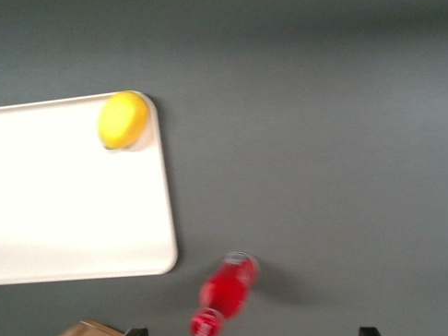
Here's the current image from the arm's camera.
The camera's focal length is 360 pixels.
If the photo is trimmed a little at a time from the top, which of the bottle at [224, 292] or the yellow fruit at [123, 114] gets cut off first? Answer: the yellow fruit
A puck slides from the yellow fruit at [123, 114] horizontally toward the left border of the image. Will it go over the image's central vertical line? Answer: no
To nest the bottle at [224, 292] onto the yellow fruit at [123, 114], which horizontal direction must the bottle at [224, 292] move as the camera sees it: left or right? Answer: left
